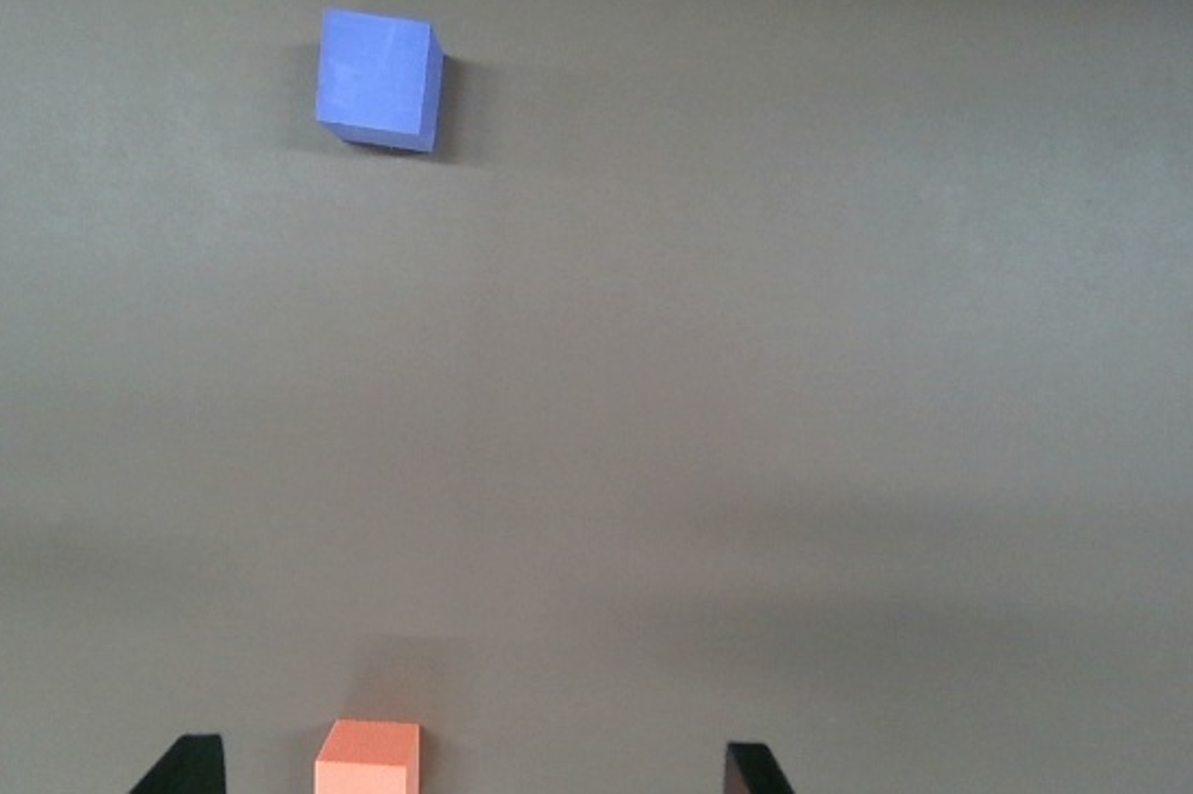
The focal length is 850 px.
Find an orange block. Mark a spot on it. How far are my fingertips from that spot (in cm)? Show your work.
Where the fingertips would meet: at (482, 757), depth ≈ 16.4 cm
Orange block: at (369, 762), depth ≈ 55.5 cm
Forward = object depth - fingertip depth = 55.5 - 16.4 = 39.1 cm
Right of the fingertips ≈ -10.0 cm
Down from the fingertips ≈ 14.6 cm
Distance = sqrt(forward^2 + right^2 + down^2) = sqrt(39.1^2 + (-10.0)^2 + 14.6^2) = 42.9 cm
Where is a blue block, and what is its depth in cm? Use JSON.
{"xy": [380, 62], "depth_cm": 46.7}
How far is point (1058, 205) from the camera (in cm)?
54.0
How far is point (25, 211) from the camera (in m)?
0.540
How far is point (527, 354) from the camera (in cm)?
55.7
